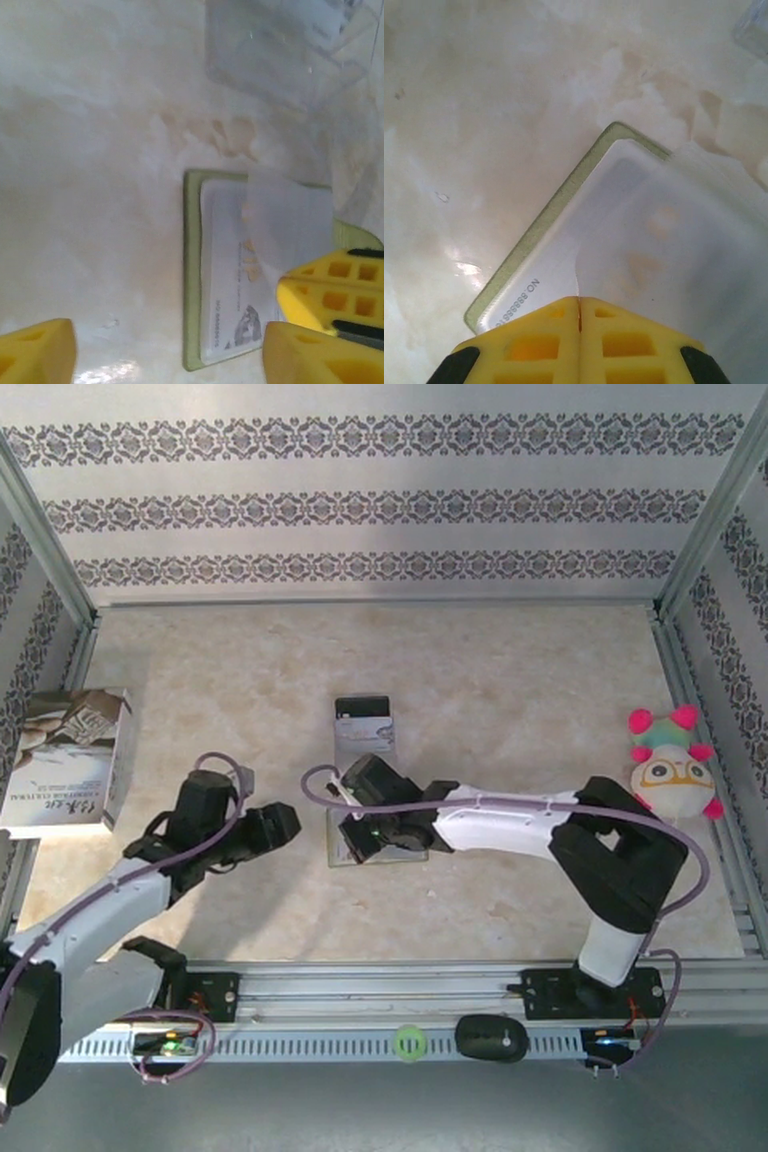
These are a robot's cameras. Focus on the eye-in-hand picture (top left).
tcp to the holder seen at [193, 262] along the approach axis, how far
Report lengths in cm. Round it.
8 cm.
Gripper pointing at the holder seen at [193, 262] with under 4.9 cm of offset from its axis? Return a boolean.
True
